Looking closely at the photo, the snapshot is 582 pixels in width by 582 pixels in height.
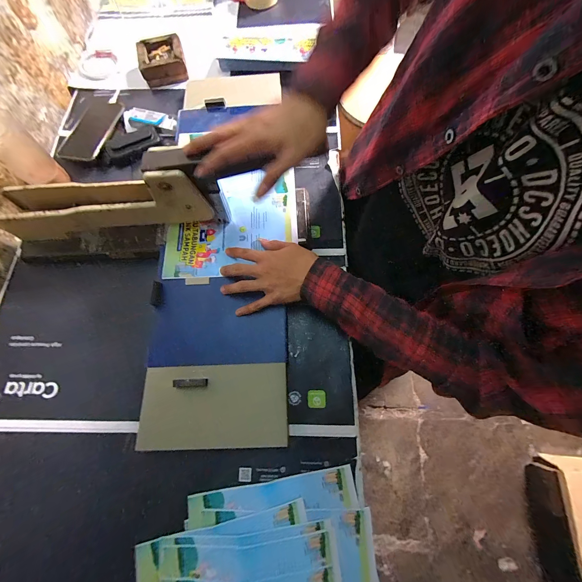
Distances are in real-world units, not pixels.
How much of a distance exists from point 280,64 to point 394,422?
1259 millimetres

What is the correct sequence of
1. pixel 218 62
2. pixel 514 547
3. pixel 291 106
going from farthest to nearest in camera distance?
pixel 514 547
pixel 218 62
pixel 291 106

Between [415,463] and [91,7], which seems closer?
[91,7]

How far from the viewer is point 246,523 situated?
0.330 m

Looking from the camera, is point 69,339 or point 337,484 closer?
point 337,484

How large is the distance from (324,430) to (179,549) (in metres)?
0.235

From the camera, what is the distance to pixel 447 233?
297 millimetres

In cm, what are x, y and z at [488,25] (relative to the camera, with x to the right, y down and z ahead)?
(14.0, -18.9, 18.4)

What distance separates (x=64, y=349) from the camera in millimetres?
423

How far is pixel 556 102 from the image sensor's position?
0.539 feet

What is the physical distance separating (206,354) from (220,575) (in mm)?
263

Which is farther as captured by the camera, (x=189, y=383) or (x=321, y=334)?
(x=321, y=334)

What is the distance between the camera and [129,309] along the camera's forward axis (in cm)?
42.2

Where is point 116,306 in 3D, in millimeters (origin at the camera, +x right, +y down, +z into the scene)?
(-290, 25, 430)

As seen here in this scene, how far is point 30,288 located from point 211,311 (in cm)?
33.0

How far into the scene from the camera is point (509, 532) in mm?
1007

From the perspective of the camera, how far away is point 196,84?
0.552 metres

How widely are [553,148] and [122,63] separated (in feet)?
2.851

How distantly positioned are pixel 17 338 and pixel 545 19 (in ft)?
2.362

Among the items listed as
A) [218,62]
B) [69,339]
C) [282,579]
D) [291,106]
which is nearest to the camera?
[291,106]

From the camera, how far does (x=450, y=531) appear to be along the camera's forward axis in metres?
0.986

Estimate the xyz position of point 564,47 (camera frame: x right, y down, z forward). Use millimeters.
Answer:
(152, -135, 143)

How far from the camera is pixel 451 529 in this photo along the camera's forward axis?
989 mm
